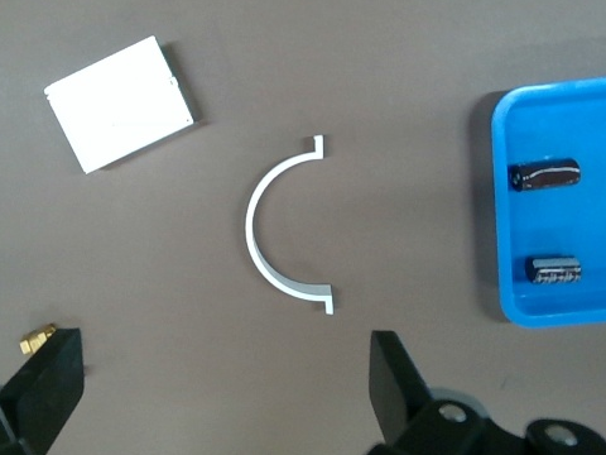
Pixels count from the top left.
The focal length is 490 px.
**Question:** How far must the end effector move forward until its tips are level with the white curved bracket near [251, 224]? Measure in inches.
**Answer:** around 14.5 inches

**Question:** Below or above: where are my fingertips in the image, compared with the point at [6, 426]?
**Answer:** above

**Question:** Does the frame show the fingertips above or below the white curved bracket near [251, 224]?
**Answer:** below

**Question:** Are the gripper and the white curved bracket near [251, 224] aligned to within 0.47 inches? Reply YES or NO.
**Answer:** NO

